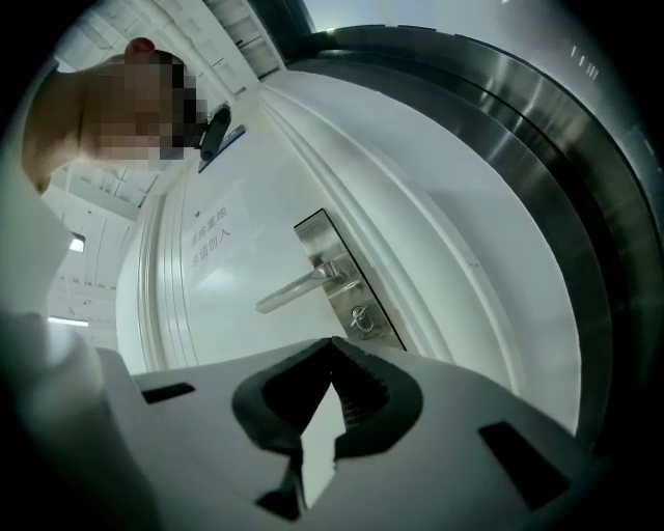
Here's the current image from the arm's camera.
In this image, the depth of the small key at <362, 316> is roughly 222 mm.
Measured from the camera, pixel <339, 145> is 257 mm away.
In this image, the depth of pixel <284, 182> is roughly 338 mm.
